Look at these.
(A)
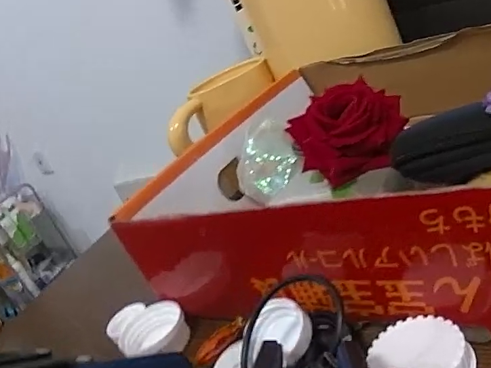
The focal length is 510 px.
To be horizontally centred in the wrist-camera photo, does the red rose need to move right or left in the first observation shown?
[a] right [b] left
b
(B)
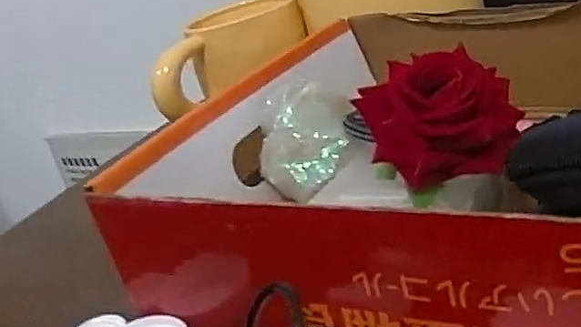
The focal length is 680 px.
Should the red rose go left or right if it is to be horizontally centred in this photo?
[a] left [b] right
a
